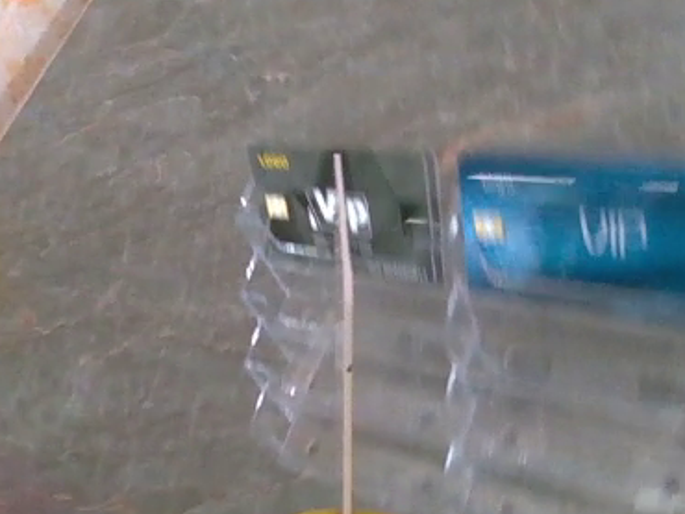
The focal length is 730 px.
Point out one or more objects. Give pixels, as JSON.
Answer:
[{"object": "acrylic rack", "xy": [569, 431]}]

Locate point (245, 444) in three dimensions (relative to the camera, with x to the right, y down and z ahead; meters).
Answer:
(-0.050, 0.096, 0.368)

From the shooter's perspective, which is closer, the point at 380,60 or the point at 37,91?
the point at 380,60

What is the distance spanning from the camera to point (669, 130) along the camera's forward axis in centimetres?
35.1

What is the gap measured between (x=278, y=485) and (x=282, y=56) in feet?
1.02

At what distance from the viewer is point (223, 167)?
19.32 inches

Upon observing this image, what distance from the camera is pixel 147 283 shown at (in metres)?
0.47

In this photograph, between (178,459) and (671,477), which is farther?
(178,459)

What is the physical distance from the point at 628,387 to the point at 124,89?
0.47 meters

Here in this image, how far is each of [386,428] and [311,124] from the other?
218 mm

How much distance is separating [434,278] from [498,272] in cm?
2.9

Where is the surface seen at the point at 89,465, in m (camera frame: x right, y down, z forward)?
(-0.143, 0.118, 0.408)

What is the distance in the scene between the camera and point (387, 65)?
0.47 m

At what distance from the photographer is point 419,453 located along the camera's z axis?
323 millimetres

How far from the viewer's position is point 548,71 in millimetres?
404

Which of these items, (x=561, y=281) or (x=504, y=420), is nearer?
(x=561, y=281)

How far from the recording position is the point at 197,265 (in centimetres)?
45.3

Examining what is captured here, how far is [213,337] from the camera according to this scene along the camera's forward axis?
0.41 metres
